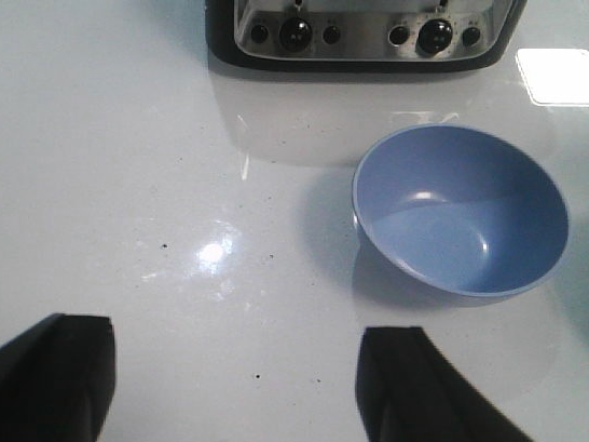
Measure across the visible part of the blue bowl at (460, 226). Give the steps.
Actual size ~ 13.2 cm
Opposite edges: (364, 157), (557, 262)
Size in the image = sqrt((557 - 364)**2 + (262 - 157)**2) = 220 px
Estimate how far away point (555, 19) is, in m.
0.530
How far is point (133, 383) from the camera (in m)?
0.328
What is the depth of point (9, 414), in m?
0.082
